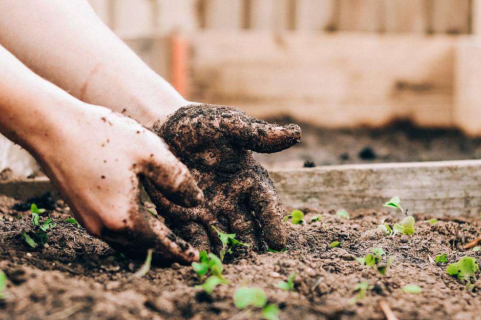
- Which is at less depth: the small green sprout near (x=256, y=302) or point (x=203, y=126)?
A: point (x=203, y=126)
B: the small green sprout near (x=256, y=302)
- B
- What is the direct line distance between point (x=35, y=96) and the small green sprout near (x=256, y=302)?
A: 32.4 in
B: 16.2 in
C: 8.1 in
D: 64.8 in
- C
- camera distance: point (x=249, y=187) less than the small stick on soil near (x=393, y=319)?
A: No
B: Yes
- A
